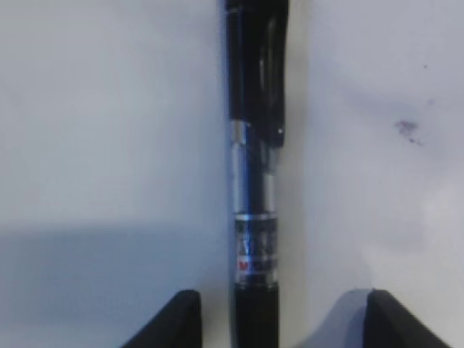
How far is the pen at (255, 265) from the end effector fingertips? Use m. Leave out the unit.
0.022
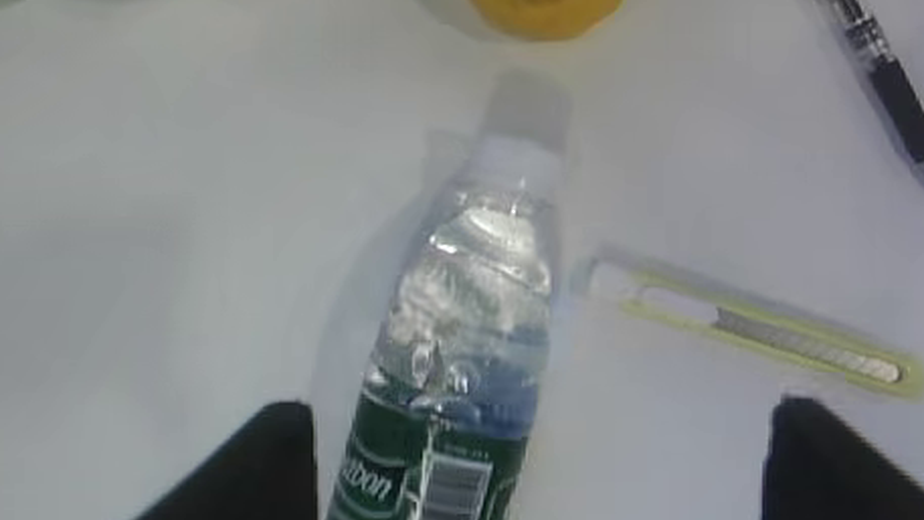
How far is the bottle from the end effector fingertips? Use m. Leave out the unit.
0.206
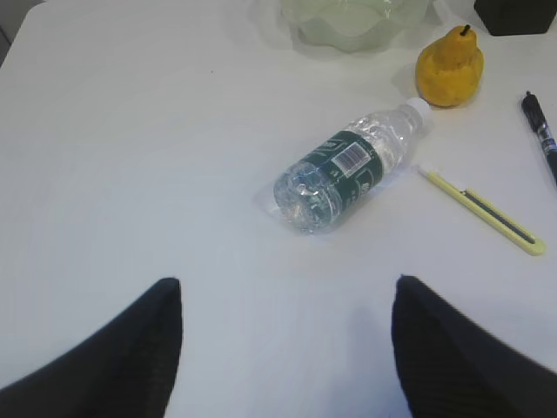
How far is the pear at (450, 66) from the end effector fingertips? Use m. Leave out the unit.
0.391
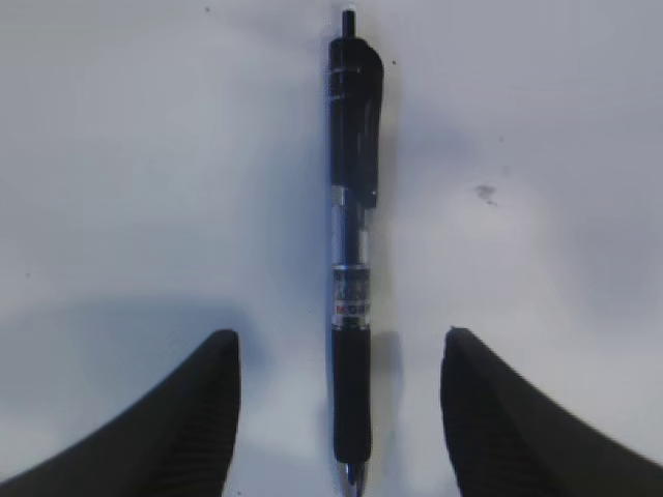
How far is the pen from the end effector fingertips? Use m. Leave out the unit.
0.028
